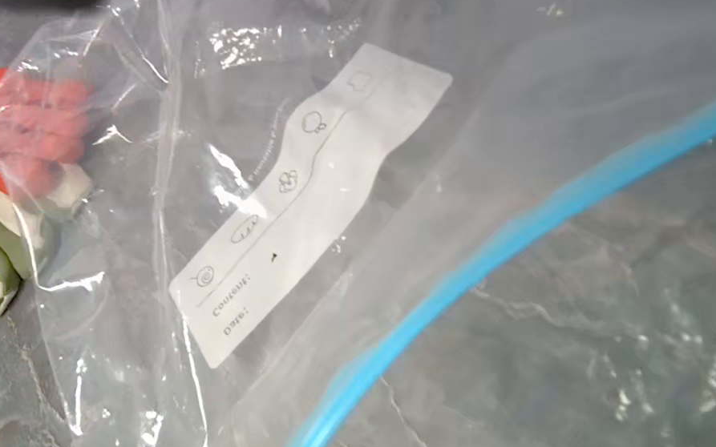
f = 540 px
Q: For this image, determine the depth of the spot at (402, 411).
1) 80 cm
2) 19 cm
3) 39 cm
A: 2
Q: which one is more distant the spot at (126, 330) or the spot at (18, 145)
1) the spot at (18, 145)
2) the spot at (126, 330)
A: 1
Q: Determine whether the spot at (188, 304) or the spot at (7, 320) is closer to the camera.
1) the spot at (188, 304)
2) the spot at (7, 320)
A: 1
Q: Roughly how far is the spot at (188, 304) from the spot at (126, 330) in the actual scene?
1) 4 cm
2) 2 cm
A: 1
